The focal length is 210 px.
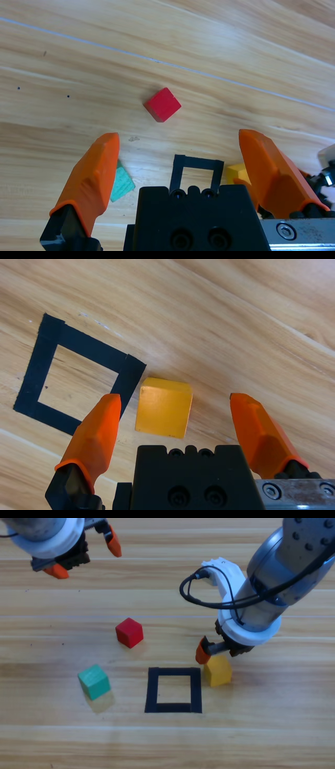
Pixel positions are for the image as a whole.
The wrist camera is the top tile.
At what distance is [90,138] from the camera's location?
1.073 feet

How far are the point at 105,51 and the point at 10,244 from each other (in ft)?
1.060

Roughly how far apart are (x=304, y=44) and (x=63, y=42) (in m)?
0.481

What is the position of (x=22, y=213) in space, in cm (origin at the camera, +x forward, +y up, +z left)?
(30.3, -12.9, 21.5)

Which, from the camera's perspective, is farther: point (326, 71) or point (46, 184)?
point (326, 71)

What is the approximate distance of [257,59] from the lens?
0.412 meters

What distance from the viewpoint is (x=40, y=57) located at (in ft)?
0.995

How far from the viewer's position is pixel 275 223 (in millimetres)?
72

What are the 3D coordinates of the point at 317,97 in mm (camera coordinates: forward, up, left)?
(461, 66, -340)

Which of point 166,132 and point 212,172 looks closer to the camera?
point 166,132

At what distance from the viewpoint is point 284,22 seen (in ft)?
1.405

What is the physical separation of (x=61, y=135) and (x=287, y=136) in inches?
17.29

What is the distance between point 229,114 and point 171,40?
0.175m

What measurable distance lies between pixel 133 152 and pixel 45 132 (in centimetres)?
13.6

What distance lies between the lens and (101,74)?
329 mm

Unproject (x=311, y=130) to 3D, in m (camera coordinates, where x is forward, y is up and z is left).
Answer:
(0.459, -0.008, -0.326)

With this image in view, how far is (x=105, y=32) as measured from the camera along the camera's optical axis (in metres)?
0.328

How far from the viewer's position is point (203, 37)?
1.235ft

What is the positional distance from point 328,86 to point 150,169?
0.448m

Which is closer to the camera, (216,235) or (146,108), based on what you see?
(216,235)

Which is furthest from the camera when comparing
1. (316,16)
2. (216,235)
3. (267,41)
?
(316,16)

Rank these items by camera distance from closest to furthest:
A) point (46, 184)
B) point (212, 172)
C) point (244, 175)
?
point (46, 184) → point (244, 175) → point (212, 172)

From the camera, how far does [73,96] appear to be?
31.8 cm
